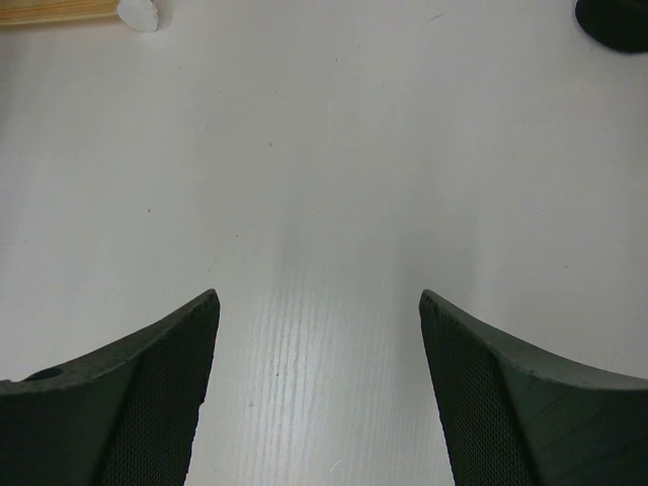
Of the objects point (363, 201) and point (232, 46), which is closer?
point (363, 201)

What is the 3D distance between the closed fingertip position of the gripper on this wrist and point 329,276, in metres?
0.133

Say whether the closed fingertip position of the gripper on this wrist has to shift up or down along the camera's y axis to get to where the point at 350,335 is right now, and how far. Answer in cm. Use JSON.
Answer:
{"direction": "down", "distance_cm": 4.1}

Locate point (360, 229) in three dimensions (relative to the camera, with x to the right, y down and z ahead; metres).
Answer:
(0.028, -0.011, 0.284)

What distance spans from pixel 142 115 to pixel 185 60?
0.215ft

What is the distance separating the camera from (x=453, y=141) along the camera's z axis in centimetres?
28.0

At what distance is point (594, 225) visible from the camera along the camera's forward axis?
0.244 metres

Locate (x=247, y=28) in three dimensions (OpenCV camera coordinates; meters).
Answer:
(-0.067, -0.193, 0.353)

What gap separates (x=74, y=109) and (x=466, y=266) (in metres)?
0.393

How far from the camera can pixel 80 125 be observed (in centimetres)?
38.1

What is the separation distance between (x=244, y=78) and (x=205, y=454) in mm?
299

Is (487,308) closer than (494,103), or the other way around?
(487,308)

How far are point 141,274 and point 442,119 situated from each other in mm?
266

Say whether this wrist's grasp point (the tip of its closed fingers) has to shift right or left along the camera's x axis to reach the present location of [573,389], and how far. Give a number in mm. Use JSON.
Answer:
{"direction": "right", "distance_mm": 39}

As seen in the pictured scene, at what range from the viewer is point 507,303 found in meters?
0.248

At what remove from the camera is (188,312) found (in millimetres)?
119

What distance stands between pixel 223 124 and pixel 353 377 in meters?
0.230

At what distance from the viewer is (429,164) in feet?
0.922

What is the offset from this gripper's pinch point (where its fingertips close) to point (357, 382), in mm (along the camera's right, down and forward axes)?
(26, 71, 112)

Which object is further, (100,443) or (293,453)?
(293,453)

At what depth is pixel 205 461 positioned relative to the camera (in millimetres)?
276

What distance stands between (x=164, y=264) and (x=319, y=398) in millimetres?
163

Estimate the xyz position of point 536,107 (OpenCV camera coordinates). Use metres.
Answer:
(0.147, -0.094, 0.270)

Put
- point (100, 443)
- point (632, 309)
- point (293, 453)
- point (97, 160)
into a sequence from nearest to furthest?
point (100, 443) → point (632, 309) → point (293, 453) → point (97, 160)

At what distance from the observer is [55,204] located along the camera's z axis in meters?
0.367

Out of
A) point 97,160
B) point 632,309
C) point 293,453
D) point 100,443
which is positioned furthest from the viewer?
point 97,160

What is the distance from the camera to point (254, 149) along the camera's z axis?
0.322m
